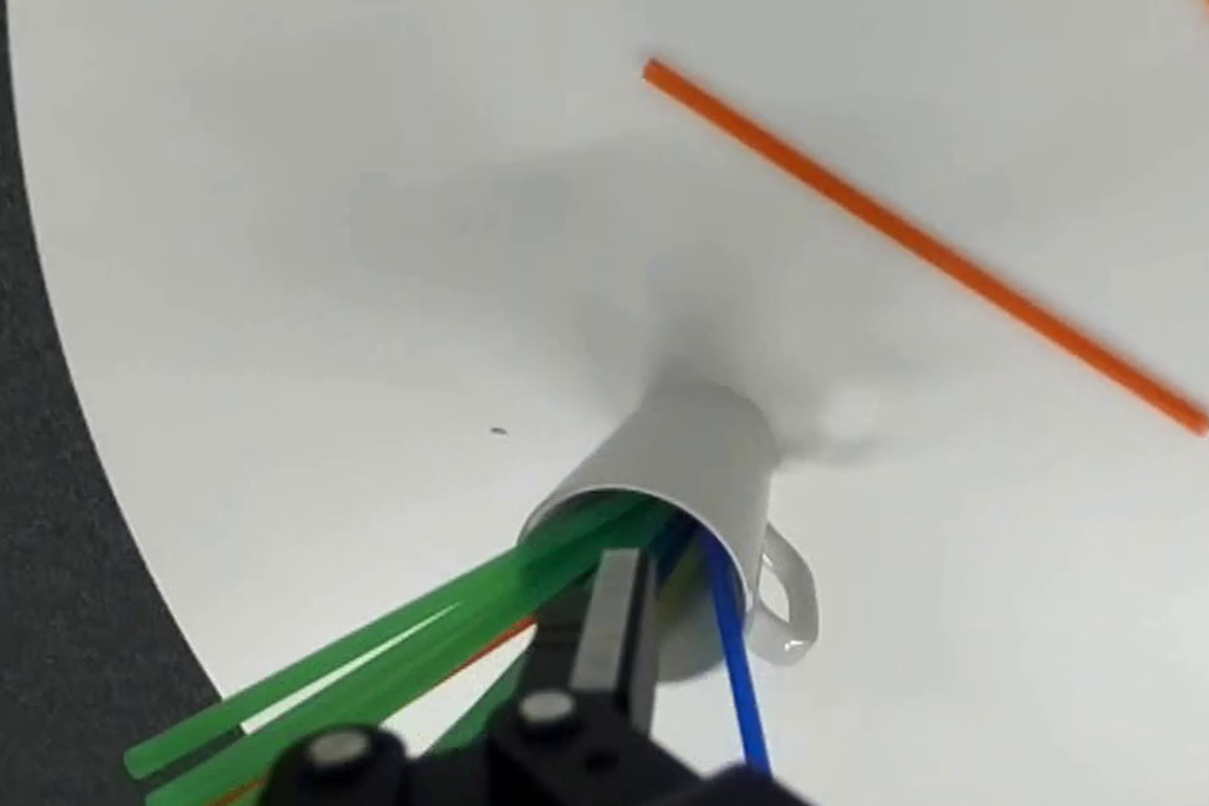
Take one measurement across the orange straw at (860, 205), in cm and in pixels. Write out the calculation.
Real size ≈ 25.3 cm
Endpoints: (644, 67), (1208, 427)
Size in pixels = √((1208 - 644)² + (427 - 67)²) = 669 px
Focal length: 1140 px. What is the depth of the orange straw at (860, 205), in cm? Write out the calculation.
Distance = focal length × real size / size in pixels = 1140 × 25.3 / 669 = 43.1 cm
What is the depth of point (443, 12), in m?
0.428
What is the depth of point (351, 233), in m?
0.483
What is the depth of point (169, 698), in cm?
184.1
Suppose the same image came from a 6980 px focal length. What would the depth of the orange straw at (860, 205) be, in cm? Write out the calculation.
Distance = focal length × real size / size in pixels = 6980 × 25.3 / 669 = 264.0 cm
